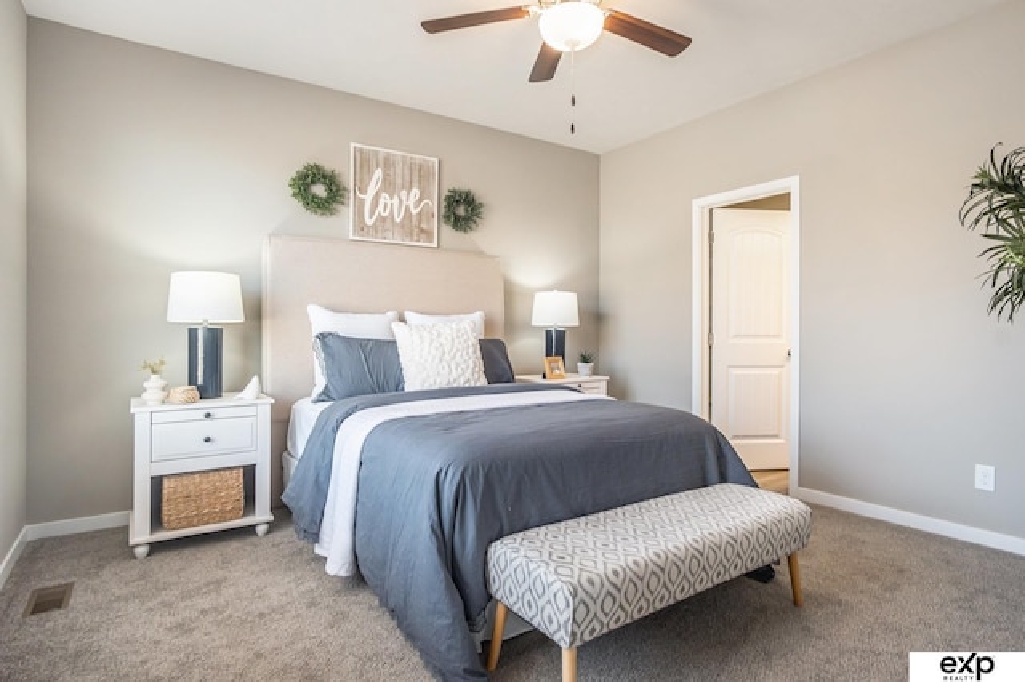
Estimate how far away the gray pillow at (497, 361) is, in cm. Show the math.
Edge pixels: (493, 339), (501, 383)
Physical span ≈ 29.3 cm
Span in the image = √((501 - 493)² + (383 - 339)²) = 45 px
Focal length ≈ 550 px
Depth = focal length · physical span / span in the image = 550 · 29.3 / 45 = 358.1 cm
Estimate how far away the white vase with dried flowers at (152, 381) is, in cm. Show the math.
Edge pixels: (155, 359), (154, 405)
Physical span ≈ 22.9 cm
Span in the image = √((155 - 154)² + (405 - 359)²) = 46 px
Depth = focal length · physical span / span in the image = 550 · 22.9 / 46 = 273.8 cm
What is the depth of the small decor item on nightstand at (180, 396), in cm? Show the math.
Edge pixels: (165, 396), (199, 394)
Physical span ≈ 17.1 cm
Span in the image = √((199 - 165)² + (396 - 394)²) = 34 px
Depth = focal length · physical span / span in the image = 550 · 17.1 / 34 = 276.6 cm
